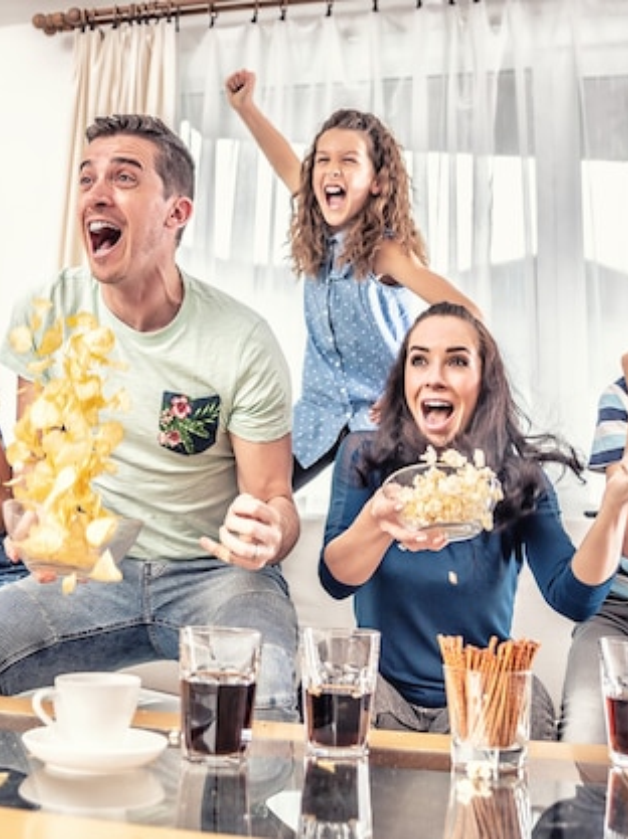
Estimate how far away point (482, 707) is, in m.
1.058
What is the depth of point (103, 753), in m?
0.958
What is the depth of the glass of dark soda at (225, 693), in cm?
102.9
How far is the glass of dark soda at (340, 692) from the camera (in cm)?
107.3
